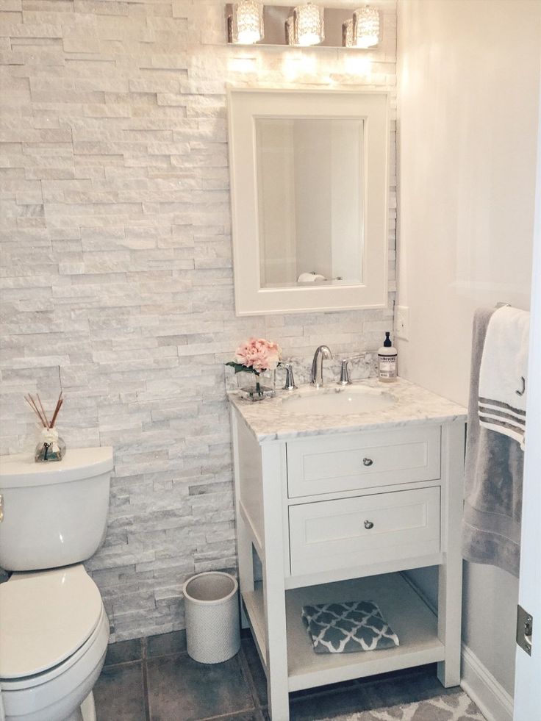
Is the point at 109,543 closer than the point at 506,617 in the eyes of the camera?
No

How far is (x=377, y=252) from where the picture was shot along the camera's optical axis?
2219 millimetres

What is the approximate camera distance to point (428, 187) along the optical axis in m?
2.00

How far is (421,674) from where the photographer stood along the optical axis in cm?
202

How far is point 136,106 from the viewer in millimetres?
1978

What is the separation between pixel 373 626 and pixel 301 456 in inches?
27.6

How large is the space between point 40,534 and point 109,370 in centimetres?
56

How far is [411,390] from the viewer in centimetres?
211

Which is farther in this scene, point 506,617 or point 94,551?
point 94,551

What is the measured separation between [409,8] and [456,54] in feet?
1.29

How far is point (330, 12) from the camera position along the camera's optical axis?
2055mm

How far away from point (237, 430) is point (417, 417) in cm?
67

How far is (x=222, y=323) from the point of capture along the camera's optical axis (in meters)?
2.16

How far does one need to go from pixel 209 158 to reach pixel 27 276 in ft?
2.33

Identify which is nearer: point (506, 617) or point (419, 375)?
point (506, 617)

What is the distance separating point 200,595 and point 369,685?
25.9 inches

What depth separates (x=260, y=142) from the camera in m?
2.07

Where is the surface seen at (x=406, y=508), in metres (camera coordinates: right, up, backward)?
(0.40, -0.44, -1.82)

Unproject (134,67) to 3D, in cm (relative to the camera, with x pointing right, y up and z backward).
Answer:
(-43, 93, -196)

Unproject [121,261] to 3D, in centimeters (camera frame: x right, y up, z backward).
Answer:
(-49, 33, -205)

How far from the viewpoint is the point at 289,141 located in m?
2.09
